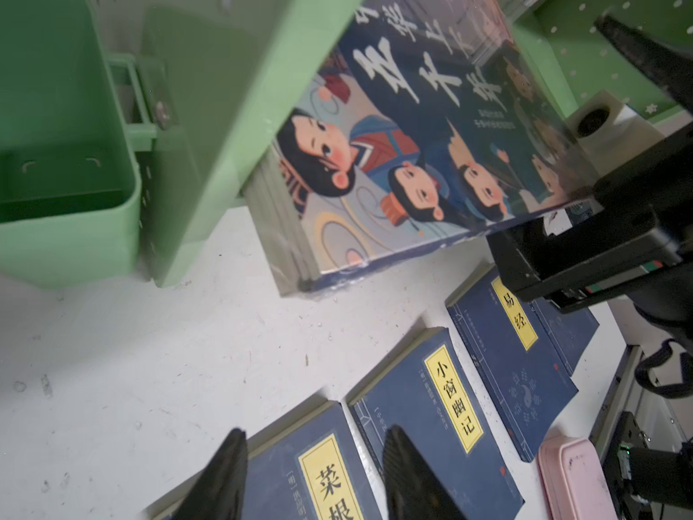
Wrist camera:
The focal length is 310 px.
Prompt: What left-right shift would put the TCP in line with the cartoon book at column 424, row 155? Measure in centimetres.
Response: right by 4.5 cm

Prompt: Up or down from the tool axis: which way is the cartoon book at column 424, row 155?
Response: up

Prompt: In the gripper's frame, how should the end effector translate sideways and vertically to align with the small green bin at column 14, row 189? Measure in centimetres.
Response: left by 16.5 cm, up by 4.7 cm

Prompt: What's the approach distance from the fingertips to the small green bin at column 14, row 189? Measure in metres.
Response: roughly 0.110 m

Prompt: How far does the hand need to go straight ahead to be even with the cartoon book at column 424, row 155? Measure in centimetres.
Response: roughly 6.6 cm

